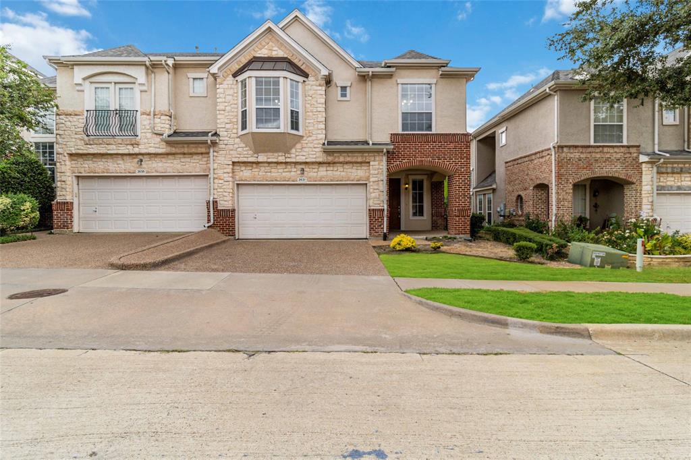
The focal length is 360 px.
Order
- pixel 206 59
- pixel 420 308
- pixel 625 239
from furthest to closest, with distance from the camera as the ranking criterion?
pixel 206 59, pixel 625 239, pixel 420 308

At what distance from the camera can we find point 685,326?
5.16m

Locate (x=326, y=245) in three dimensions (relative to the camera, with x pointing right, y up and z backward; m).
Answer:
(-0.72, -0.59, -13.45)

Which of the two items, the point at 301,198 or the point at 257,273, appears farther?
the point at 301,198

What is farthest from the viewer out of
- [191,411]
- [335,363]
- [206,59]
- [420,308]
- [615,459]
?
[206,59]

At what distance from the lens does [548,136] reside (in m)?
15.9

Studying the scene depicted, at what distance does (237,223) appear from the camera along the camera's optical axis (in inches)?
605

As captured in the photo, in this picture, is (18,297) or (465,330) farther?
(18,297)

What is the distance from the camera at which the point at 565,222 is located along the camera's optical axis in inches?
609

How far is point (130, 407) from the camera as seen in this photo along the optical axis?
3.08 m

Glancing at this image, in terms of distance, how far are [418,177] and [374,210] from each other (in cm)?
502

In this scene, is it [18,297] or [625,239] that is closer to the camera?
[18,297]

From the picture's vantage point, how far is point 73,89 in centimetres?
1536

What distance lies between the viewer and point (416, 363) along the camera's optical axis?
408 cm

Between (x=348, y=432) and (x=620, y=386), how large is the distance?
9.39ft

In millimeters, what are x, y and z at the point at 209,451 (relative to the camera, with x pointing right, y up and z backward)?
(-958, -1561, -2525)

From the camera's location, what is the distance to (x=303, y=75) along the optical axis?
1480 cm

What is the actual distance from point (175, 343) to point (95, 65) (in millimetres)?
15859

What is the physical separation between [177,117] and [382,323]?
14.8m

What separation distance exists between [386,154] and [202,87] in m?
8.74

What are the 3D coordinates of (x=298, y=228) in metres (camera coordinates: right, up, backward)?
(-2.02, 0.04, -15.48)

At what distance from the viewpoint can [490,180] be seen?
23.0 metres

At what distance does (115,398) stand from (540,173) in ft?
58.2
